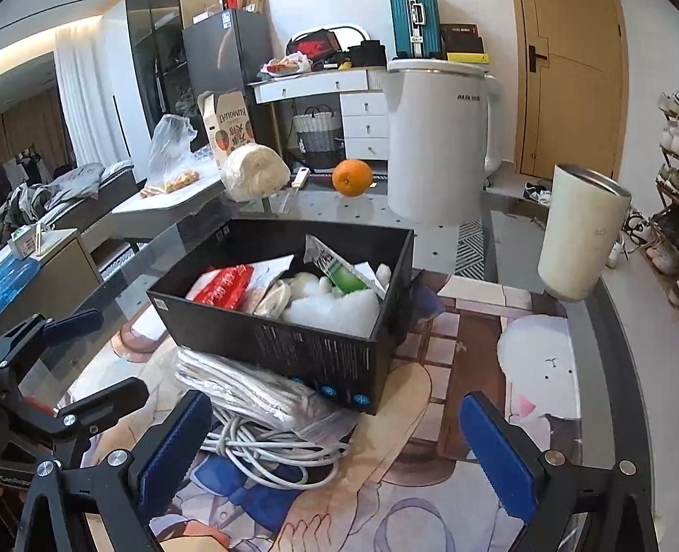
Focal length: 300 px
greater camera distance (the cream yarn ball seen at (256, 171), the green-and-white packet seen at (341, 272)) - the cream yarn ball
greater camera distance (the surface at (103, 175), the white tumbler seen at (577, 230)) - the surface at (103, 175)
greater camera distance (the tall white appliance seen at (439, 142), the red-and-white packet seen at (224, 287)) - the tall white appliance
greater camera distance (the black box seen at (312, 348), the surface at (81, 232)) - the surface at (81, 232)
